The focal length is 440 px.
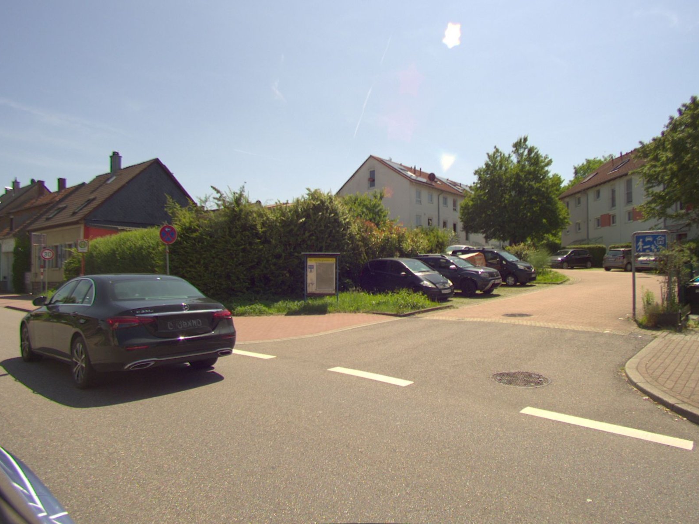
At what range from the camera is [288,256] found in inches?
619

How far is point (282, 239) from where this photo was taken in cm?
1539

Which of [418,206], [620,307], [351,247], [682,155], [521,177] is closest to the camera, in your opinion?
[620,307]

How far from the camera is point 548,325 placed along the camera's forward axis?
31.6 feet

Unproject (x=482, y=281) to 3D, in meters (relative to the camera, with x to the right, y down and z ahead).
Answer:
(5.15, 0.73, 16.68)

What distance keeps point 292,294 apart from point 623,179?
115ft

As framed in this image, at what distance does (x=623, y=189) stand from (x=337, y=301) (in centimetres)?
3509

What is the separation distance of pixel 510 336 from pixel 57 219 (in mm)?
33874

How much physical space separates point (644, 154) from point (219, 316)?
1290 inches

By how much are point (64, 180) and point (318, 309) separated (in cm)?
3953

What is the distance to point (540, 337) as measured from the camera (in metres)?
8.36

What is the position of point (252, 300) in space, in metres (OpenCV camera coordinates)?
(-3.25, 1.24, 14.83)

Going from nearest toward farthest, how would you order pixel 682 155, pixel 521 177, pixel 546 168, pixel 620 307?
pixel 620 307
pixel 682 155
pixel 521 177
pixel 546 168

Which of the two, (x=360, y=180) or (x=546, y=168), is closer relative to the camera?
(x=546, y=168)

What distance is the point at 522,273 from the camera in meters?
20.5

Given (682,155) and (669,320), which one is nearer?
(669,320)

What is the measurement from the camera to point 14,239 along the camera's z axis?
36413 millimetres

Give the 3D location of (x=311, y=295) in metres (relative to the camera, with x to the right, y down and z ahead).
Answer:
(-1.21, 1.05, 14.02)

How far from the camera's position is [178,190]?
33369mm

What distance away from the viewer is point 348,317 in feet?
40.7

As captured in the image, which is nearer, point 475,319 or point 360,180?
point 475,319

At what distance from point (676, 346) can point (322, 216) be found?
11.3 meters

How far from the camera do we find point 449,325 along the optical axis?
10.3 m
